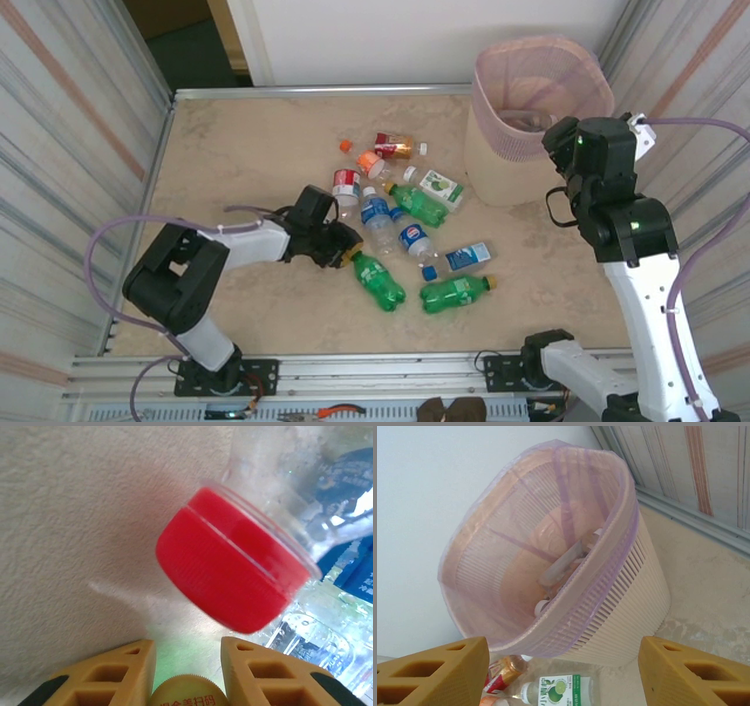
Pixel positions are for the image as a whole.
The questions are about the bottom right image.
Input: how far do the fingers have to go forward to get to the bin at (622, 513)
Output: Around 0.125 m to go.
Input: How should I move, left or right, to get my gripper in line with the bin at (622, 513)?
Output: Right, no doubt.
